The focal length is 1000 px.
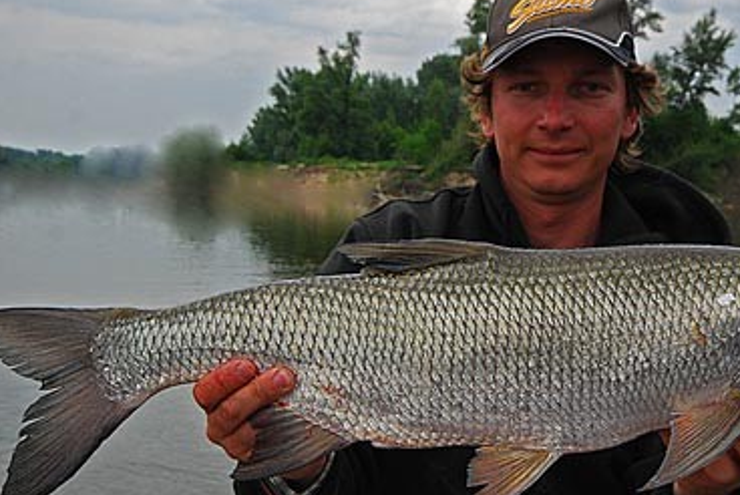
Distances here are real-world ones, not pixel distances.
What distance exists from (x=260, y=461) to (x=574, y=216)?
1.33 m

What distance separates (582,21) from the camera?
3.12m

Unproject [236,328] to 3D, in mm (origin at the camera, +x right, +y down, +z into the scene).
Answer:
(-365, 224, 2816)

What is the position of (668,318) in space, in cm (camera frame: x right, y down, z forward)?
(78, 19, 256)

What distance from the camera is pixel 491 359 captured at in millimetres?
2687

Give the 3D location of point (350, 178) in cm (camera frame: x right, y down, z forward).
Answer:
(-99, -372, 5400)

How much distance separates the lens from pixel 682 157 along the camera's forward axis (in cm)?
5128

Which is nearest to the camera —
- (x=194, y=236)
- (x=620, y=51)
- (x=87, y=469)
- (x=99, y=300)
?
(x=620, y=51)

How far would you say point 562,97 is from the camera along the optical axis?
3.18m

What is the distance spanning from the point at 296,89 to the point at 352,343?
231 ft

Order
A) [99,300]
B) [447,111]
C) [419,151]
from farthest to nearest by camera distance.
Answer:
[447,111] → [419,151] → [99,300]

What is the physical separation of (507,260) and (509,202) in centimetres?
67

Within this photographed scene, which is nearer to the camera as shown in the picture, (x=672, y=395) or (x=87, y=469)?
(x=672, y=395)

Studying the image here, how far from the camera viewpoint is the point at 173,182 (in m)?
15.6

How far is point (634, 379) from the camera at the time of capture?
2.57 metres

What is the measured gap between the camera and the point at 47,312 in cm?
295

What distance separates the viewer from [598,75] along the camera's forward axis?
10.5ft

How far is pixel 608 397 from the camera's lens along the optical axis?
2.59m

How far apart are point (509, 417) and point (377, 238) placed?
3.10ft

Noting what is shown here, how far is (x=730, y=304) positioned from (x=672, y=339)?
0.57 ft

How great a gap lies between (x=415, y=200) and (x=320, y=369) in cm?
103

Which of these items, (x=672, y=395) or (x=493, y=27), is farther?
(x=493, y=27)

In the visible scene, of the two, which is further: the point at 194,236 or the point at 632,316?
the point at 194,236
